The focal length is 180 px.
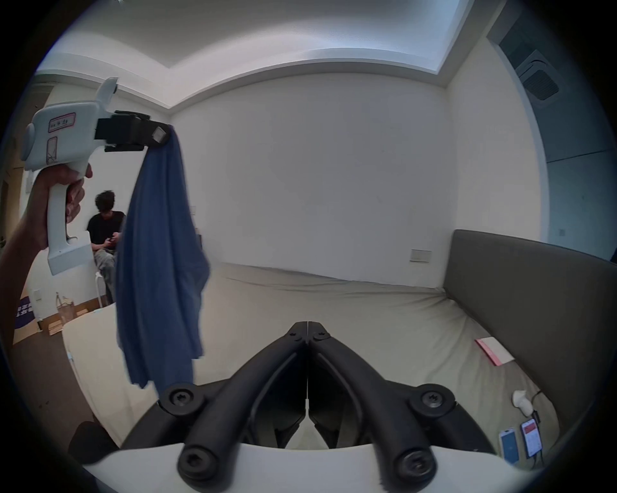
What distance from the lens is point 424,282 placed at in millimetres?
1251

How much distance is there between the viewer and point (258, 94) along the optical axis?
131.3 centimetres

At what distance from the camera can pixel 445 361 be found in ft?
1.542

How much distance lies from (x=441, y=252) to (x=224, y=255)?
6.199 feet

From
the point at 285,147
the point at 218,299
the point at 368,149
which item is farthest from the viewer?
the point at 285,147

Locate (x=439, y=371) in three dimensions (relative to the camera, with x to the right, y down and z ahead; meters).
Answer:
(0.461, 0.441, 0.432)

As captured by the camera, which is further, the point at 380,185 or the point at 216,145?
the point at 216,145

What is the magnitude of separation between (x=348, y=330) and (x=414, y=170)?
120.4cm

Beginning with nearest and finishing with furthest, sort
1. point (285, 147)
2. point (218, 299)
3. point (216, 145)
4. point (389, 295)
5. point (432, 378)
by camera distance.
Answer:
point (432, 378), point (218, 299), point (389, 295), point (285, 147), point (216, 145)

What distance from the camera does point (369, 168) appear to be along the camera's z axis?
1231 mm

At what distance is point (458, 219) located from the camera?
109.4 cm

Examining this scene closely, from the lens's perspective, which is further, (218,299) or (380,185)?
(380,185)

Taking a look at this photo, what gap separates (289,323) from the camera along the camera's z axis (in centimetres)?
77.5

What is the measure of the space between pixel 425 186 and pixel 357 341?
3.907 feet

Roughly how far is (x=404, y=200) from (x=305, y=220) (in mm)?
766

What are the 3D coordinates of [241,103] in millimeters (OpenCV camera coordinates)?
(-668, -1429, 1359)

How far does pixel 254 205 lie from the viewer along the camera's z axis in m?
1.466

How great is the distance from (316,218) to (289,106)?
1.043m

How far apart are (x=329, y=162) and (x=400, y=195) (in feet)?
1.953

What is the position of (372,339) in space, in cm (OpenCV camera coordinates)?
(26.6, 38.5, 66.5)

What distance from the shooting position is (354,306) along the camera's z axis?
0.967 m

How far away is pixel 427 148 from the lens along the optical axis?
1.094 m

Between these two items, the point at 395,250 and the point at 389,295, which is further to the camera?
the point at 395,250
